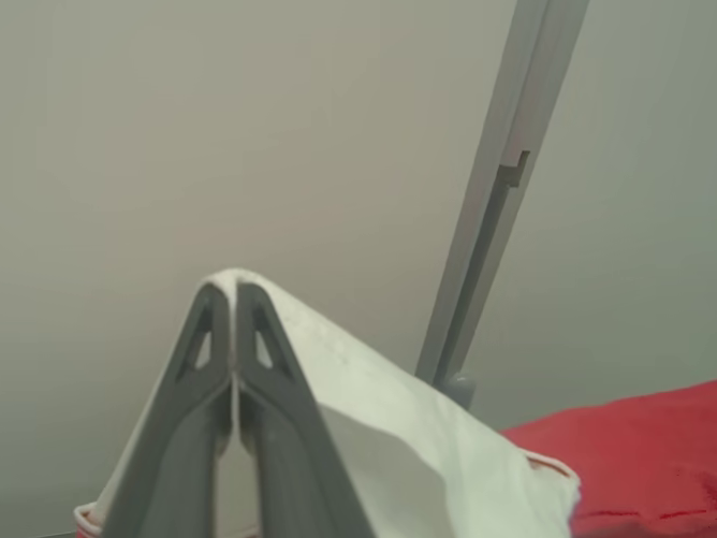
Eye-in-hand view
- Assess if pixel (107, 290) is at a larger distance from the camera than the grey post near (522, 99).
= Nope
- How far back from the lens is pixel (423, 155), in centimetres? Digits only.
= 47.4
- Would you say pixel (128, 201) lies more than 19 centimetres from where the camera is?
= Yep
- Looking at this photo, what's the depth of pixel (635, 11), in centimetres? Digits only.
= 48.9
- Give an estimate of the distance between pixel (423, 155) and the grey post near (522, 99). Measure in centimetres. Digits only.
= 9.8
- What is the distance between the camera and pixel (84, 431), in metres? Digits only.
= 0.458
